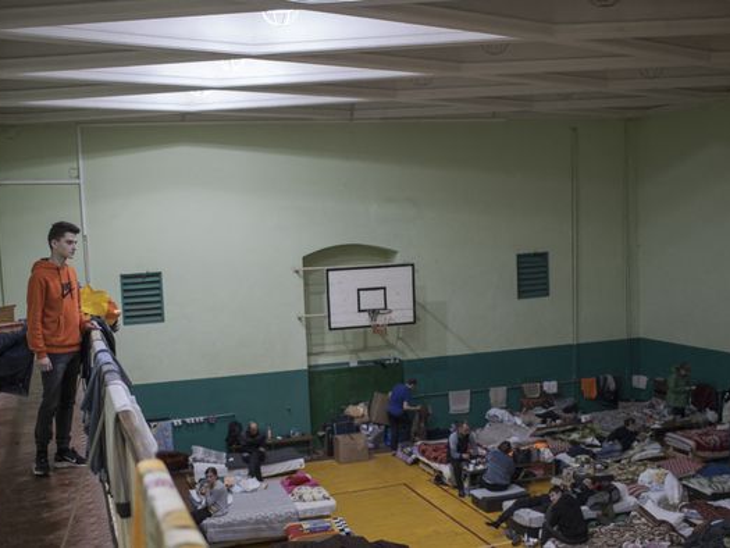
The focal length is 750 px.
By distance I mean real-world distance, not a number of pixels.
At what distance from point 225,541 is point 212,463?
2.30 meters

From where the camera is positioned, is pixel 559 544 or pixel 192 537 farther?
pixel 559 544

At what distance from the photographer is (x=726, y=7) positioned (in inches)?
261

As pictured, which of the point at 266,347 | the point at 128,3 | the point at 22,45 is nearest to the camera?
the point at 128,3

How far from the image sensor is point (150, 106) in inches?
386

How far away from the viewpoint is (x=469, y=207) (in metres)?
12.4

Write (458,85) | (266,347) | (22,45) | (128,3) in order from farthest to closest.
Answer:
(266,347)
(458,85)
(22,45)
(128,3)

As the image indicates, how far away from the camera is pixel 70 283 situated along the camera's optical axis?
4.36 metres

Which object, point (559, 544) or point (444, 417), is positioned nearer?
point (559, 544)

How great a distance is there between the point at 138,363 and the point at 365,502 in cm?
392

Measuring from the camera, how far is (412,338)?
484 inches

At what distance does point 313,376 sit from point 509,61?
5.93 meters

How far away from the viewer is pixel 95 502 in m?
3.83

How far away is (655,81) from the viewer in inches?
382

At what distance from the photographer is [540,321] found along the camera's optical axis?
12914 mm

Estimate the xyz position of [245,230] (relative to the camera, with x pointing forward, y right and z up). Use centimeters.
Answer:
(1137, -181, 66)

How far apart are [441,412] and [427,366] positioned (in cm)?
83

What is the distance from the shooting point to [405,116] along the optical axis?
38.1 ft

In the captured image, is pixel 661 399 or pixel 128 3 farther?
pixel 661 399

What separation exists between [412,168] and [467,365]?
3403 millimetres

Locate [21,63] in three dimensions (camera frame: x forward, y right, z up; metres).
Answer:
(7.23, -3.30, 2.02)

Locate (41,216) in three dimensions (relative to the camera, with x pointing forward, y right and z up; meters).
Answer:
(10.47, -4.51, 0.80)

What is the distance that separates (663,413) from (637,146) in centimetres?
466
